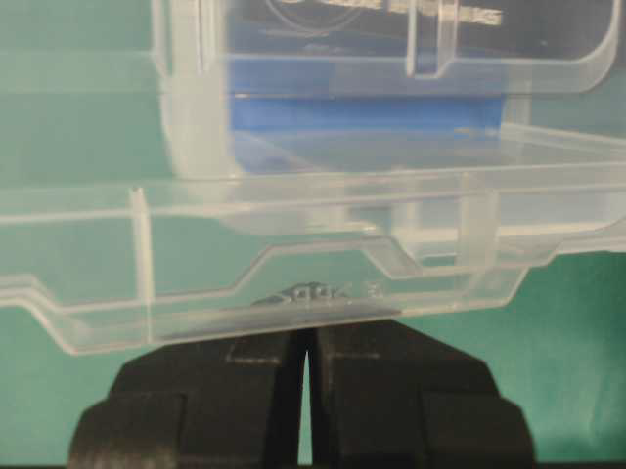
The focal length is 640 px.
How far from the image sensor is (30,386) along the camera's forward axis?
32.2cm

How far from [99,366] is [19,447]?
5.8cm

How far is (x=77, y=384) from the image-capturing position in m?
0.33

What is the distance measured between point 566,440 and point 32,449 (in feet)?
1.06

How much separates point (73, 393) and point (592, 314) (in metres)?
0.31

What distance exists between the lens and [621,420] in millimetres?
427

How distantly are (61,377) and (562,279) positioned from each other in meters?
0.30

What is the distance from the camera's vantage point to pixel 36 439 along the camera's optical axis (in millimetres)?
327

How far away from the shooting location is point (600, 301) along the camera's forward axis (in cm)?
40.5

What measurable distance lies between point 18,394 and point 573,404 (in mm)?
334

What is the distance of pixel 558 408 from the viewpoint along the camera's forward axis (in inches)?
16.19

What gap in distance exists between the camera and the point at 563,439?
415 mm

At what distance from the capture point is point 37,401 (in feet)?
1.06

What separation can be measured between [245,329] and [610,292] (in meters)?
0.36

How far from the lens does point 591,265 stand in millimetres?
395

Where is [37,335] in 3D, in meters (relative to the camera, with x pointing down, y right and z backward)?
(0.046, -0.135, -0.317)

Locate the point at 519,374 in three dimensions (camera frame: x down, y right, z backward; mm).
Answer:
(82, 132, -399)

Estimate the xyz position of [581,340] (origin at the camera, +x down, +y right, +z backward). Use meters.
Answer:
(0.062, 0.174, -0.407)
